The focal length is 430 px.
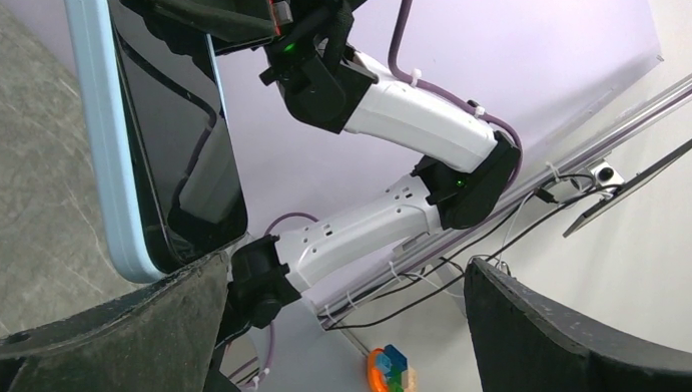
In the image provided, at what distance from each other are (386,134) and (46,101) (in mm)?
472

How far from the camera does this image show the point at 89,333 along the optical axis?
79 mm

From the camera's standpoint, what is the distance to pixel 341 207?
2.710 feet

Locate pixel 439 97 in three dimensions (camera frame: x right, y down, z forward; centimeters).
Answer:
(9.3, -9.7, 43.1)

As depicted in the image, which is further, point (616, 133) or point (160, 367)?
point (616, 133)

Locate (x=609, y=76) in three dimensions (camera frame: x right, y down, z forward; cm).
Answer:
(51.8, -23.4, 83.3)

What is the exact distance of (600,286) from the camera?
1.134 metres

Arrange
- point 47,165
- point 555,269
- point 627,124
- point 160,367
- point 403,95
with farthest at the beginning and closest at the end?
point 555,269, point 627,124, point 47,165, point 403,95, point 160,367

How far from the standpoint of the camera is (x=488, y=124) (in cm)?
46.4

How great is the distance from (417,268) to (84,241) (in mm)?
572

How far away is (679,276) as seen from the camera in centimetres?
113.4

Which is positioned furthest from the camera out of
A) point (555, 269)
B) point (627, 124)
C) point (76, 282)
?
point (555, 269)

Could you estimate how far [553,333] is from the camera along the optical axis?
80 millimetres

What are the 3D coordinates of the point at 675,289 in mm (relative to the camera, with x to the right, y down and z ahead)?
(921, 259, 1152)

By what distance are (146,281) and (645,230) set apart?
1254 mm

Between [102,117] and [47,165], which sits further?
[47,165]

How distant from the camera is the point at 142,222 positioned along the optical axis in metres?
0.115

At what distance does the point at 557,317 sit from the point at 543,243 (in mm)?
1065

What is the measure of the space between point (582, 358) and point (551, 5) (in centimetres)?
84.2

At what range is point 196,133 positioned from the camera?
0.513ft

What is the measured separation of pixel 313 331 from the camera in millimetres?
829

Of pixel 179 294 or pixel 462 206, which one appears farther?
pixel 462 206

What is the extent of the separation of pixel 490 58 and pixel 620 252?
68.3cm
